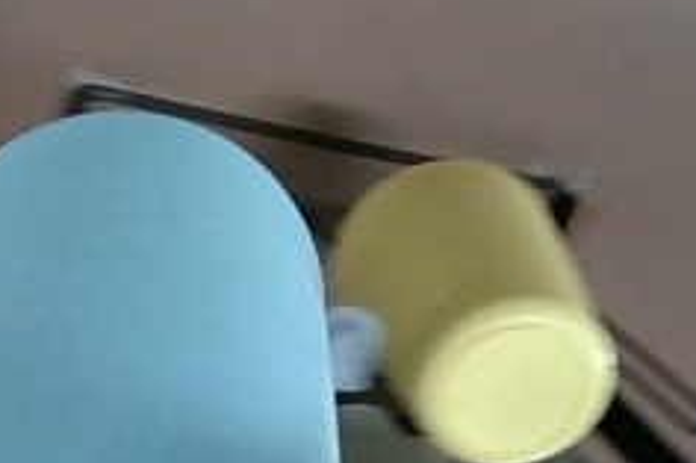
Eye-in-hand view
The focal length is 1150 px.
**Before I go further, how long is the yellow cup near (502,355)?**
Approx. 106 millimetres

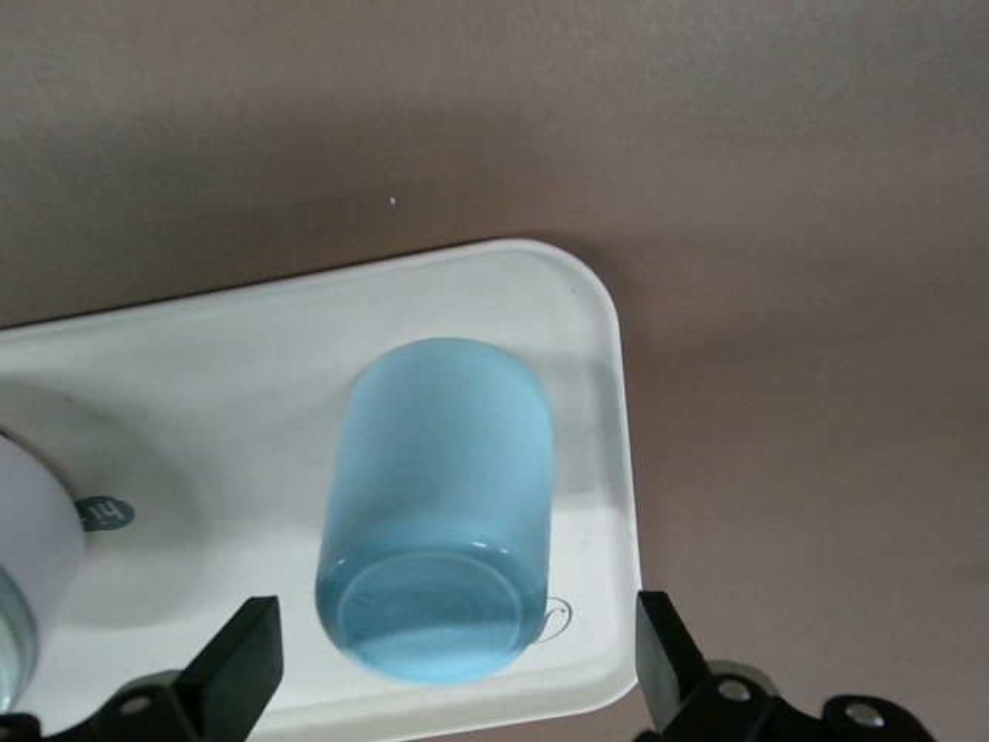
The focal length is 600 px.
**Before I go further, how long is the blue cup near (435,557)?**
Approx. 104 millimetres

